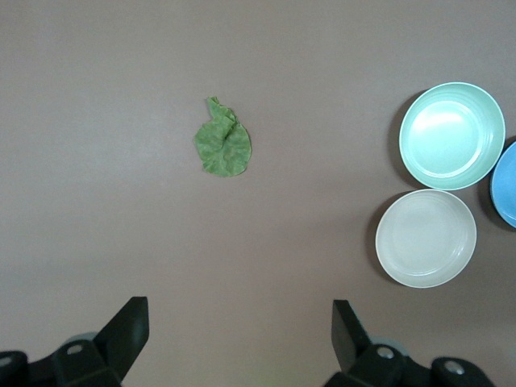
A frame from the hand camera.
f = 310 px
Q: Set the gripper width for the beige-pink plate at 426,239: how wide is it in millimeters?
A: Roughly 197 mm
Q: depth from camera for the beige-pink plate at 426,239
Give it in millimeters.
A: Roughly 617 mm
